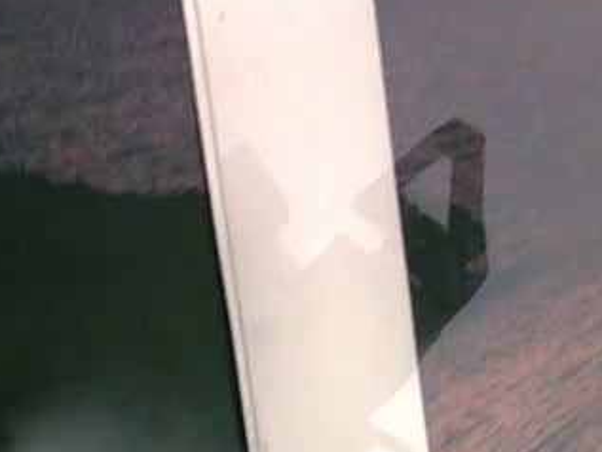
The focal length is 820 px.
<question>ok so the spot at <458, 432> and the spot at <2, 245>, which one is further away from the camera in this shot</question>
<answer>The spot at <458, 432>.</answer>
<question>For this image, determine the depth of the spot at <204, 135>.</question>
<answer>Approximately 13.8 cm.</answer>
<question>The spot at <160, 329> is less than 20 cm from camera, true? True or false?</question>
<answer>True.</answer>
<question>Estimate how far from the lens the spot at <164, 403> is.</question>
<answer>Approximately 13.0 cm.</answer>
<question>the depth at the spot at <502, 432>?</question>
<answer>Approximately 20.3 cm.</answer>
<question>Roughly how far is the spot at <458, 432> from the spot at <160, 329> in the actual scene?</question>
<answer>Approximately 8.8 cm.</answer>
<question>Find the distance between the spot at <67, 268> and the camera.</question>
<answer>Approximately 11.8 cm.</answer>
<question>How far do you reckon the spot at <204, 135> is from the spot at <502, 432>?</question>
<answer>Approximately 11.2 cm.</answer>
